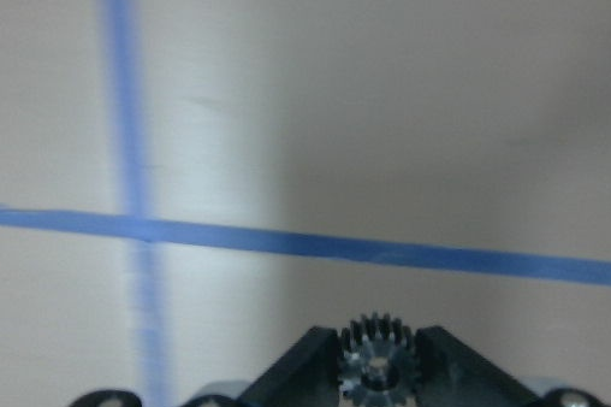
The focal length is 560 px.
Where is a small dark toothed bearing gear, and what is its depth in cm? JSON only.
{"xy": [379, 364], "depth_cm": 13.0}
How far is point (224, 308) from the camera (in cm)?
23.1
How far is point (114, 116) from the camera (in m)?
0.219
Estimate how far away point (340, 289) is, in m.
0.224
